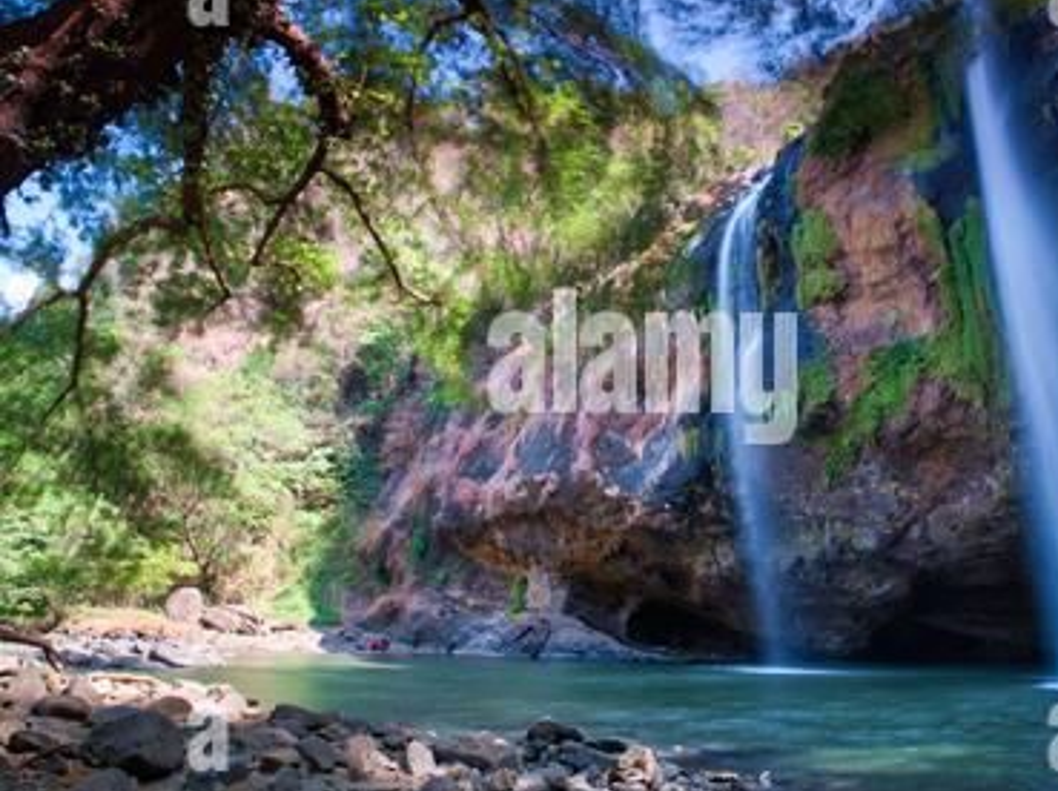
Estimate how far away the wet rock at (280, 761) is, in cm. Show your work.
Edges: (257, 763), (301, 756)
True size ~ 20.8 cm
Apparent size = sqrt((301 - 257)**2 + (763 - 756)**2) = 45 px
Focal length ~ 1050 px
Distance from the camera = focal length * true size / apparent size = 1050 * 20.8 / 45 = 485.3 cm
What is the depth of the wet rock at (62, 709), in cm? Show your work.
Edges: (35, 703), (92, 712)
True size ~ 30.5 cm
Apparent size = sqrt((92 - 35)**2 + (712 - 703)**2) = 58 px
Distance from the camera = focal length * true size / apparent size = 1050 * 30.5 / 58 = 552.2 cm
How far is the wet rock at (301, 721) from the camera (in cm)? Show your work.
Edges: (270, 711), (328, 727)
True size ~ 34.7 cm
Apparent size = sqrt((328 - 270)**2 + (727 - 711)**2) = 60 px
Distance from the camera = focal length * true size / apparent size = 1050 * 34.7 / 60 = 607.2 cm
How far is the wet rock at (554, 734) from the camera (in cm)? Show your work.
Edges: (524, 738), (582, 733)
True size ~ 38.0 cm
Apparent size = sqrt((582 - 524)**2 + (738 - 733)**2) = 58 px
Distance from the camera = focal length * true size / apparent size = 1050 * 38.0 / 58 = 687.9 cm
